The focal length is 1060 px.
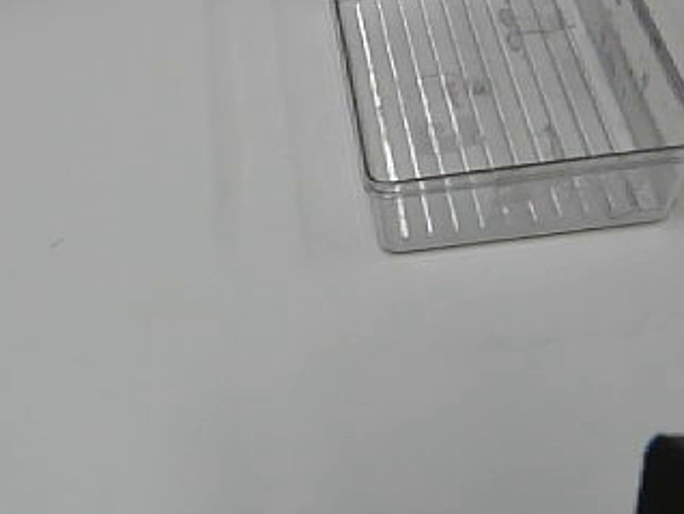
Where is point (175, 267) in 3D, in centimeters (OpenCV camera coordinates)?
(-7.2, 0.5, 45.4)

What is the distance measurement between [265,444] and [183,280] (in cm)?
8.7

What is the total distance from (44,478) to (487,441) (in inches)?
6.50

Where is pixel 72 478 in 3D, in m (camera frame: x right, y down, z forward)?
(-0.101, 0.083, 0.392)

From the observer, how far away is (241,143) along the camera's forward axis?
1.640 feet

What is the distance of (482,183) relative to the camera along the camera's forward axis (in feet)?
1.375

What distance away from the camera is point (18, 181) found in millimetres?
489

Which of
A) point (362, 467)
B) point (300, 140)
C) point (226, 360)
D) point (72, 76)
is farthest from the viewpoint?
point (72, 76)

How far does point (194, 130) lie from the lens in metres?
0.506

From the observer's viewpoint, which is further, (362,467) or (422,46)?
(422,46)

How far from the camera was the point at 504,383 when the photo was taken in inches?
16.22

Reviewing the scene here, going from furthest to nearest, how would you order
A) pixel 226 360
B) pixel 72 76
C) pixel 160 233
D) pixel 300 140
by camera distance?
1. pixel 72 76
2. pixel 300 140
3. pixel 160 233
4. pixel 226 360

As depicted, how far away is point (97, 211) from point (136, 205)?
1.8cm

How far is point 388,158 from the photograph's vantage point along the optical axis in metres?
0.490

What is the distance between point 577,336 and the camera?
425 mm

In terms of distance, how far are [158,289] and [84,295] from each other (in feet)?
0.103

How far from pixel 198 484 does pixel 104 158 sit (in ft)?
0.592

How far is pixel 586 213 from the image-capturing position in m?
0.452

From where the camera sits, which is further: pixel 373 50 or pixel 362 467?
pixel 373 50

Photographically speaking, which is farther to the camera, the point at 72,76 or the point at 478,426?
the point at 72,76

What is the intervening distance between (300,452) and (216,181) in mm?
146

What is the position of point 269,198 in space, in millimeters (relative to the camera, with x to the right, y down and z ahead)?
(-33, -26, 477)

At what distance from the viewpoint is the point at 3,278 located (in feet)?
1.486
